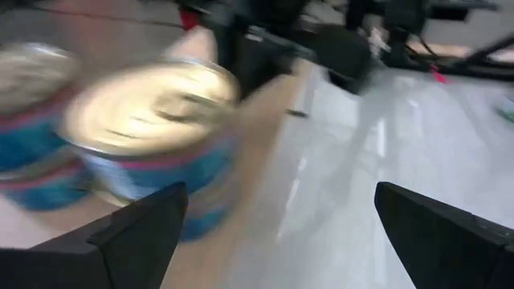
Would you say the end effector should go up or down, in its camera view, to point directly at the can seen at 38,67?
=> up
left/right + up/down from the gripper's centerline to the lid seen at 150,111
I need it in mm. Digits only. Use signs: + is left and down.
=> 68, -27
From this vantage point, how far off is the tin seen at 46,185 (mm)? Digits only.
=> 169
Tell me the along-axis distance from the gripper's tips to the lid seen at 150,111. I need it in mm. Digits only.
=> 39
